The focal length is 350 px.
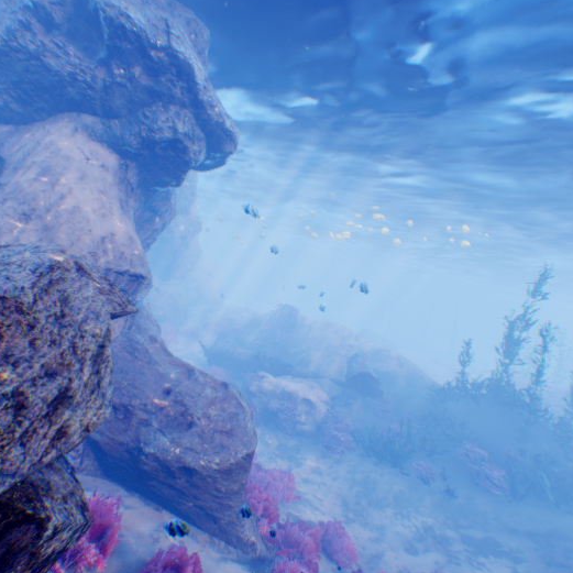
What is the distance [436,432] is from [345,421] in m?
4.18

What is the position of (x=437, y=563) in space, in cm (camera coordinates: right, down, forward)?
(402, 744, 940)

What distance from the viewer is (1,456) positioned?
229 cm

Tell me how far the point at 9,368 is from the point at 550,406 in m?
28.7

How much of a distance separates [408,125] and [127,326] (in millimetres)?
12828

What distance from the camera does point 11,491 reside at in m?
2.41

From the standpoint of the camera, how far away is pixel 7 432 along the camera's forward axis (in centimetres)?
240

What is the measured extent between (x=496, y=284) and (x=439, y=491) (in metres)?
54.4

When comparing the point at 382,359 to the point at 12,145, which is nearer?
the point at 12,145

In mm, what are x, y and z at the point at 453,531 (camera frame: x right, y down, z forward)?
(5157, 7611, 10903)

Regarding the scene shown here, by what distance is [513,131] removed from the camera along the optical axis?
13.2 metres

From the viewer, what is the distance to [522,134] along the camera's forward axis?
13.2m

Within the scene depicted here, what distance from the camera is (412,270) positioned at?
6489cm

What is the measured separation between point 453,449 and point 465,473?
1.28 metres

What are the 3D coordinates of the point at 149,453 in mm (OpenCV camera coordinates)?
(-2765, 3358, 6896)

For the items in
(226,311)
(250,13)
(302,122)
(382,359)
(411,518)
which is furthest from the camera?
(226,311)

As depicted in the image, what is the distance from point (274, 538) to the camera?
26.6 feet

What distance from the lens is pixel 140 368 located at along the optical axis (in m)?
7.88

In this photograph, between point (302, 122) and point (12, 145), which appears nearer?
point (12, 145)

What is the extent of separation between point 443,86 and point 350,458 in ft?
47.2

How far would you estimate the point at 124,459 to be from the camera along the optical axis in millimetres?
7087

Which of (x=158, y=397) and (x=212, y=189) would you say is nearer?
(x=158, y=397)

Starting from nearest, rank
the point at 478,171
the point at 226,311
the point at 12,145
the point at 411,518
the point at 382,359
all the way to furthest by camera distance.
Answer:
the point at 12,145 < the point at 411,518 < the point at 478,171 < the point at 382,359 < the point at 226,311
